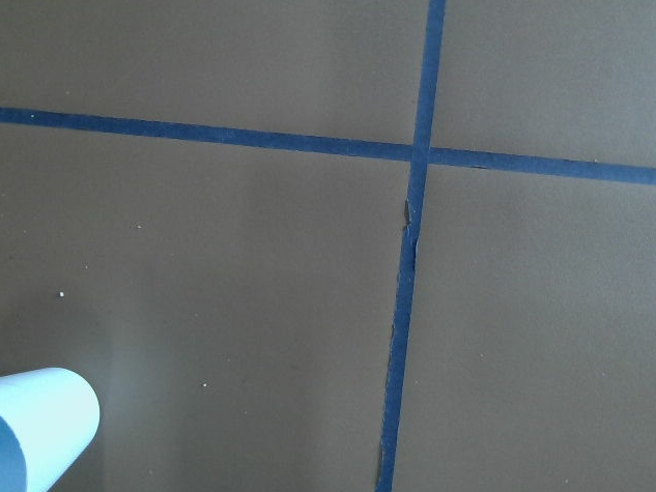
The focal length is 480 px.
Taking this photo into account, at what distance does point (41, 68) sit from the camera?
302 mm

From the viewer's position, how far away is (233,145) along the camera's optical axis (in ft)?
0.97

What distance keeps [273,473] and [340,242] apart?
0.15 metres

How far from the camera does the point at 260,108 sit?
29.6 centimetres

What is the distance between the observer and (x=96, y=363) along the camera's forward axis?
0.30 metres

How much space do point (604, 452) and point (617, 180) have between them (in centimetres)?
16.4

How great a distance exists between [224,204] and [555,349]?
22.1 centimetres

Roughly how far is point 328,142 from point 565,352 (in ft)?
0.63

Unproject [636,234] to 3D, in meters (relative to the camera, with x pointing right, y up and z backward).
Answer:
(0.185, 0.007, -0.286)

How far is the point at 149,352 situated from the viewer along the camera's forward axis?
301mm

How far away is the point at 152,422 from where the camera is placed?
30.2cm

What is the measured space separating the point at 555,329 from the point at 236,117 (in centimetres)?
23.4

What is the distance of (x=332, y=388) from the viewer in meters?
0.30

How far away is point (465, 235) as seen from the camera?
29.1cm

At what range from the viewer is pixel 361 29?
292mm

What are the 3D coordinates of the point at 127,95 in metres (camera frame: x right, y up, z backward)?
(-0.125, 0.094, -0.300)

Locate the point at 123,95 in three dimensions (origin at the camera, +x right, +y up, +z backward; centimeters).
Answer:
(-12.8, 9.4, -30.0)

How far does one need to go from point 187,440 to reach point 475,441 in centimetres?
17.8
